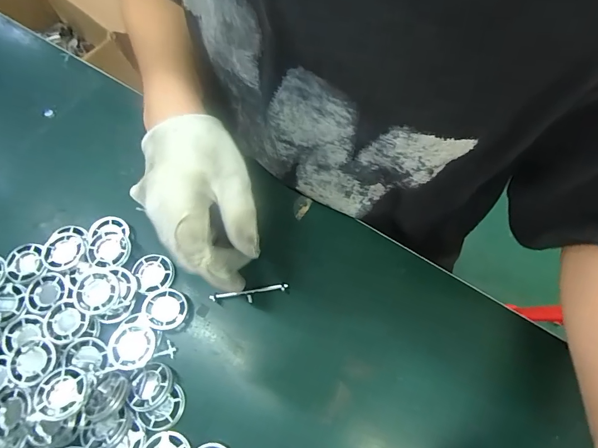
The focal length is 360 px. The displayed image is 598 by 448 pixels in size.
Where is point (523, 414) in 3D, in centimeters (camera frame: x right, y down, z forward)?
(19.8, 16.9, 31.4)

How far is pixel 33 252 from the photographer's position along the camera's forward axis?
0.355 m

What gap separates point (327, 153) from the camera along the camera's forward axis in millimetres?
326

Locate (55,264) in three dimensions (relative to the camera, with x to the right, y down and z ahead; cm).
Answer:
(-22.9, 3.8, 34.2)

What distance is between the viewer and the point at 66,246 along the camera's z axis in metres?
0.355

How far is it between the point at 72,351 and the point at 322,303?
225 millimetres

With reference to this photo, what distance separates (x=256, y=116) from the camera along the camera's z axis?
0.334m

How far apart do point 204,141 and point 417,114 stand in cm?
14.9

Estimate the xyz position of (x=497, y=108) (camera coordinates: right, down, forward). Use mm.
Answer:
(116, -68, 212)

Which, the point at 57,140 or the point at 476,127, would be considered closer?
the point at 476,127

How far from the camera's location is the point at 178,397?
306mm

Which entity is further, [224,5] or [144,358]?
[144,358]

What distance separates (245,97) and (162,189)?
116 millimetres

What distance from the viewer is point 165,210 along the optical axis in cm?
25.4

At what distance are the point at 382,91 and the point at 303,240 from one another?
0.581 ft

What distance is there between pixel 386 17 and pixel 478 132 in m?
0.094

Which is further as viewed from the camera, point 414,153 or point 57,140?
point 57,140

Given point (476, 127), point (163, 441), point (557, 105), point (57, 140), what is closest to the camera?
point (557, 105)

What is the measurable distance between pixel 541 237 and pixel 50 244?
465 mm

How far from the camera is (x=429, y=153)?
0.832 feet

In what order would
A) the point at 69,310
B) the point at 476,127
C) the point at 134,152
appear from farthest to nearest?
the point at 134,152 > the point at 69,310 > the point at 476,127

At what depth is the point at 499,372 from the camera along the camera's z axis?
1.075 feet

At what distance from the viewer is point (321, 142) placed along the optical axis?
31.6 centimetres
